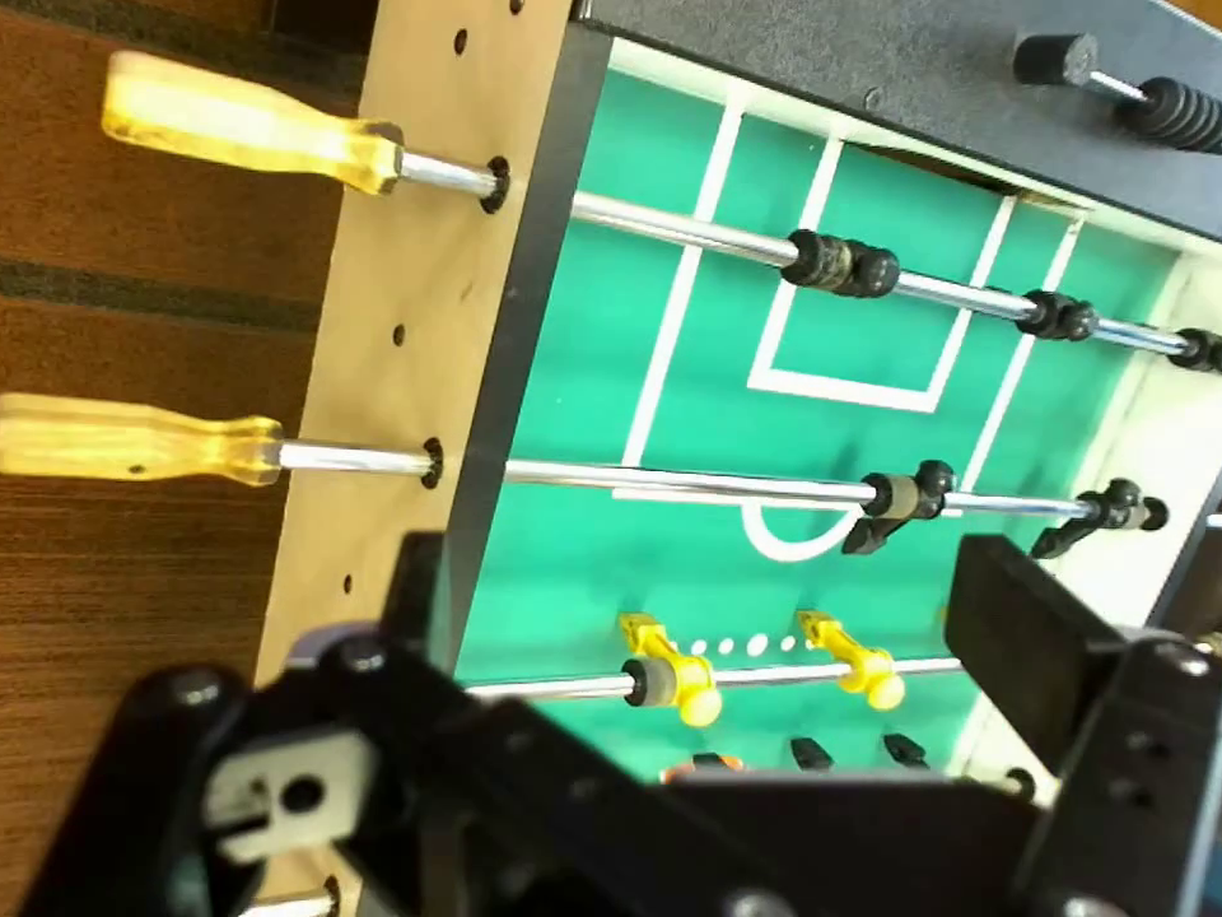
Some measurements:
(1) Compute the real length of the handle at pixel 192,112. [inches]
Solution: Maybe 4.8 inches.
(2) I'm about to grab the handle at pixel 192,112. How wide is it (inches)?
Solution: Around 1.3 inches, I'd say.
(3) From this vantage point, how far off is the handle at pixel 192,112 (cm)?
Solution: 38.0 centimeters, roughly.
